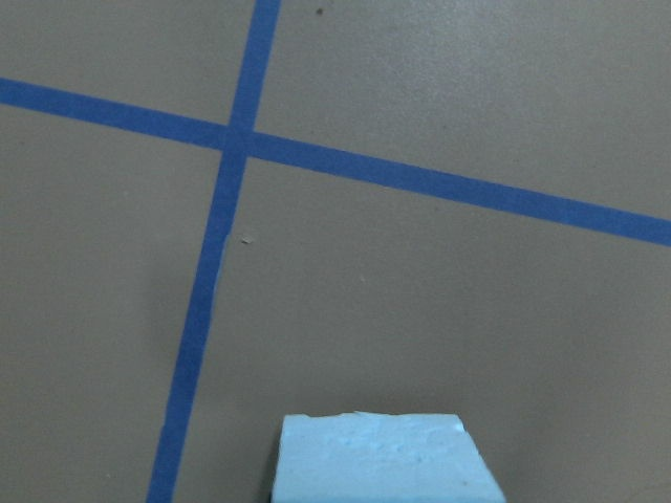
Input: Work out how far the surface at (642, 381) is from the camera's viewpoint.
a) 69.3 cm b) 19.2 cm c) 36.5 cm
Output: b)
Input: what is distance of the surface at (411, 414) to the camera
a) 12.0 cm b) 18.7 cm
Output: b)
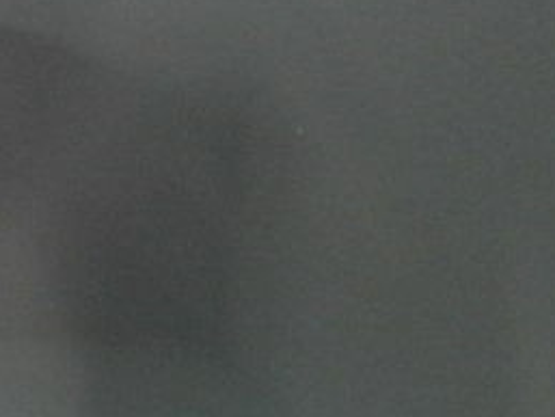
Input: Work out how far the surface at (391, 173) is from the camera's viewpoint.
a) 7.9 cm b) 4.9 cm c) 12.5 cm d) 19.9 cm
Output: d)
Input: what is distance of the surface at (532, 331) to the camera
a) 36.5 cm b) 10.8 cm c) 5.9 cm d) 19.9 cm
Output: d)
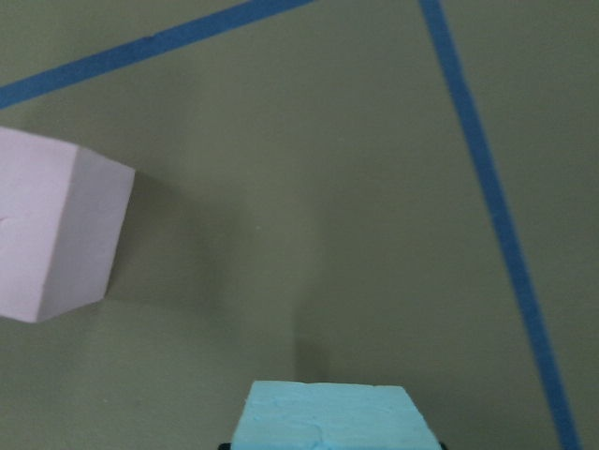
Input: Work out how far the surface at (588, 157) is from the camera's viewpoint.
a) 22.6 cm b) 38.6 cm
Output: a)
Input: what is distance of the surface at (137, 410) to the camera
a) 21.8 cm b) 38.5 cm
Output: a)
